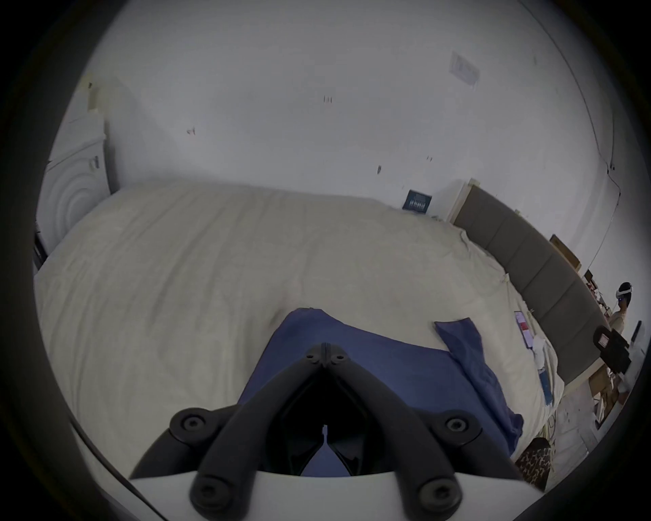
- does point <359, 233> exceed 0.4 m in distance from the camera
Return a boolean.
- true
- does point <202, 344> exceed 0.4 m in distance from the camera
Return a boolean.
- false
- does point <389, 201> exceed 0.7 m in distance from the camera
Return a boolean.
- true
- does point <350, 132> exceed 1 m in distance from the camera
Return a boolean.
- false
- does point <215, 231> exceed 0.2 m in distance from the camera
Return a boolean.
- true
- does point <274, 284> exceed 0.2 m in distance from the camera
Return a boolean.
- true
- How far are point <350, 132> and point <274, 284> from each other, in meters?
- In the real scene, point <350, 132> and point <274, 284> are separated by 0.789 m, point to point.
